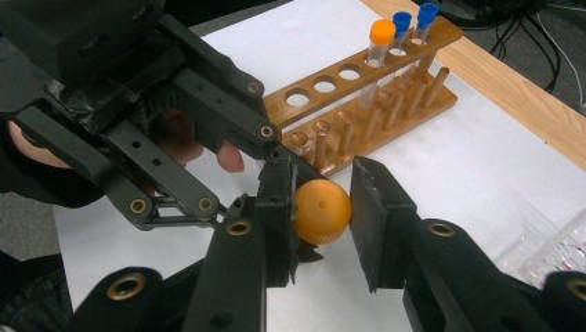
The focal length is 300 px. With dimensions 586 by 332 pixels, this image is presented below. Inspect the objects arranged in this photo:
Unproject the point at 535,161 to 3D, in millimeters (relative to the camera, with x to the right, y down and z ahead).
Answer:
(266, -5, 326)

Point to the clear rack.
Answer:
(553, 252)

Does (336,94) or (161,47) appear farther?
(336,94)

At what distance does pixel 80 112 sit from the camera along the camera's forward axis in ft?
0.382

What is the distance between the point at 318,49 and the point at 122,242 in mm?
346

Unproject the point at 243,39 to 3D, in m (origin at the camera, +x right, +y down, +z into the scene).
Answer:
(-0.072, -0.188, 0.447)

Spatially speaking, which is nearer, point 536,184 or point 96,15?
point 96,15

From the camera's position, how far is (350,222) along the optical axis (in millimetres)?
102

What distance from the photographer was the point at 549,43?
52.58 inches

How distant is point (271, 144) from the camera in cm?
14.7

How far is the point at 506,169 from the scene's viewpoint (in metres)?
0.322

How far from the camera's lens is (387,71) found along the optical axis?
28.8 cm

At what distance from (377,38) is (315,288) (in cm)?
22.5

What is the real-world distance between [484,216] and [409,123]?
0.399 ft

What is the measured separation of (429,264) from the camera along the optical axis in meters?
0.061

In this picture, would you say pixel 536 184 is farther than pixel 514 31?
No

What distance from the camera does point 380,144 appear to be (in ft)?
1.092

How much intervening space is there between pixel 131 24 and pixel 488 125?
377mm

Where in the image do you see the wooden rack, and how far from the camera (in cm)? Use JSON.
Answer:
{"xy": [360, 103], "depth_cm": 34.4}
